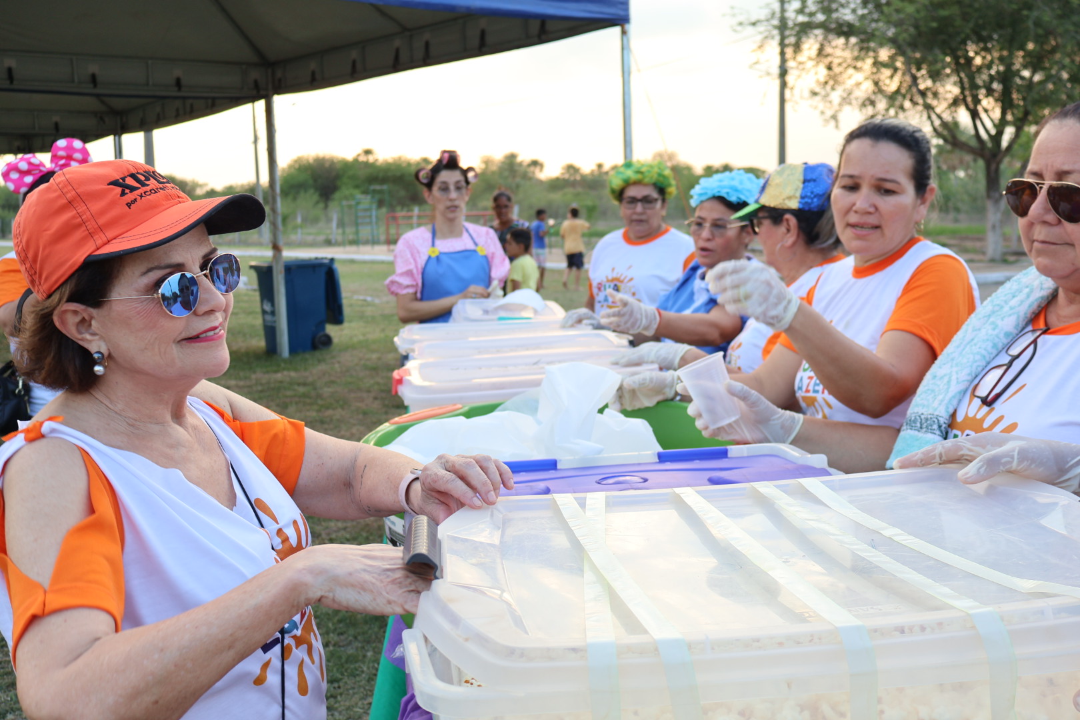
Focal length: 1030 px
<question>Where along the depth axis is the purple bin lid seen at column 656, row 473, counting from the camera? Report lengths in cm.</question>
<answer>125.2</answer>
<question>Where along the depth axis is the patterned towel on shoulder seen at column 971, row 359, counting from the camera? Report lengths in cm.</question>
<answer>136.7</answer>
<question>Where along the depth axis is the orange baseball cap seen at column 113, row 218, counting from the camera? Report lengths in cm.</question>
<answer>106.2</answer>
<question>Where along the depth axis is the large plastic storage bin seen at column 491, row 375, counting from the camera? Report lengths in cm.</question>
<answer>201.0</answer>
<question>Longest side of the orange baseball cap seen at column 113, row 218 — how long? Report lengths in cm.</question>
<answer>25.4</answer>
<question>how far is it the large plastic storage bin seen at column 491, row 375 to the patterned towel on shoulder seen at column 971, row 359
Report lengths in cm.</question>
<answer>93.0</answer>
